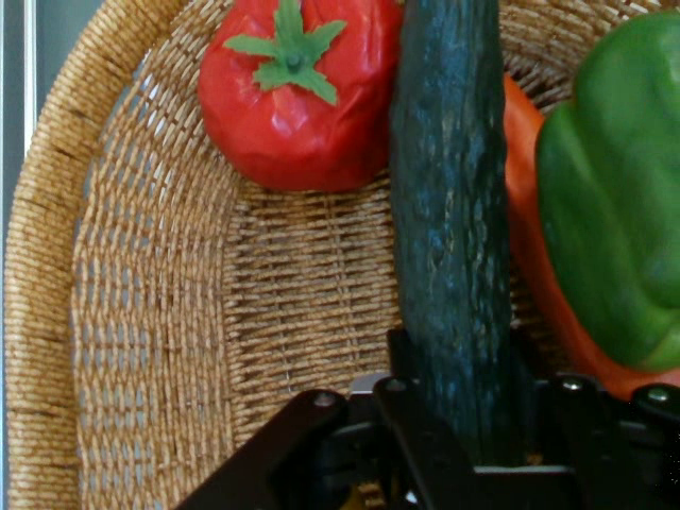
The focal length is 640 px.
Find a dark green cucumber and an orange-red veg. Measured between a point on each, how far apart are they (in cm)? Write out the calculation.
Dark green cucumber: at (453, 213), depth ≈ 15.9 cm
Orange-red veg: at (536, 255), depth ≈ 19.4 cm
Offset in the image plane ≈ 3.3 cm
Depth offset = 19.4 − 15.9 = 3.5 cm
Total distance = √(offset in the image plane² + depth offset²) = √(3.3² + 3.5²) = 4.8 cm
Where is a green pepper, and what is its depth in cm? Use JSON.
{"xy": [616, 180], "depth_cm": 15.3}
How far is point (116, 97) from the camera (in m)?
0.239
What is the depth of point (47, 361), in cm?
21.7
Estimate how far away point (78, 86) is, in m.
0.227
